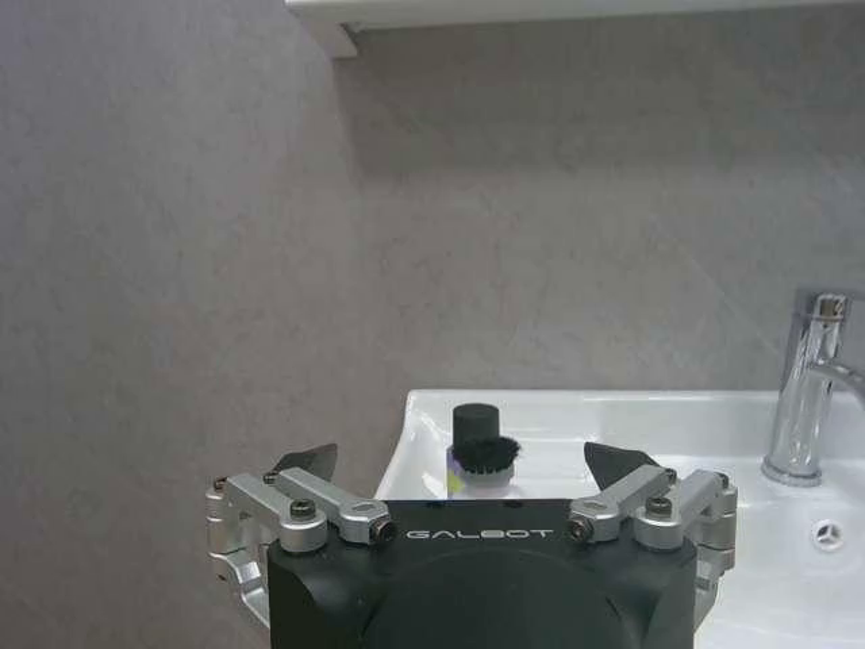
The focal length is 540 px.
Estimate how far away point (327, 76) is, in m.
0.549
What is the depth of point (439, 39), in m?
0.531
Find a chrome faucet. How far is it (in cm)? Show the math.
Location: (821, 311)
Edges: (803, 486), (841, 291)
Size in pixels = sqrt((841 - 803)^2 + (486 - 291)^2) = 199 px
Real size: about 18.5 cm
Depth = focal length * real size / size in pixels = 540 * 18.5 / 199 = 50.2 cm
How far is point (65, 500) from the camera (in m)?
0.682
